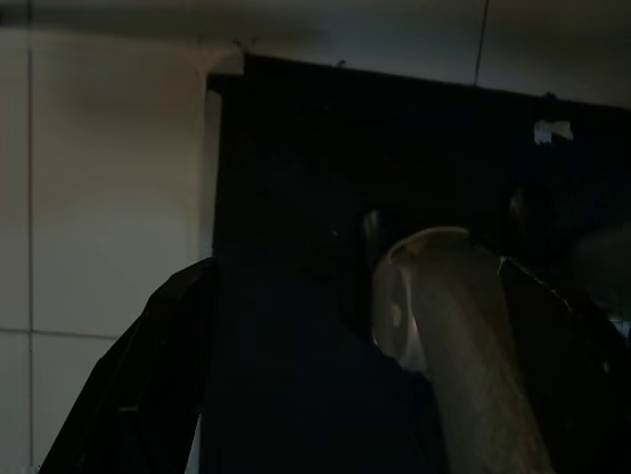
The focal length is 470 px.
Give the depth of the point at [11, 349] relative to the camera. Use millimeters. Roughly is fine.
Approx. 645 millimeters
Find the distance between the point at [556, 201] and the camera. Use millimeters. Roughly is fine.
Approx. 646 millimeters
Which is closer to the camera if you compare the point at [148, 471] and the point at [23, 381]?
The point at [148, 471]
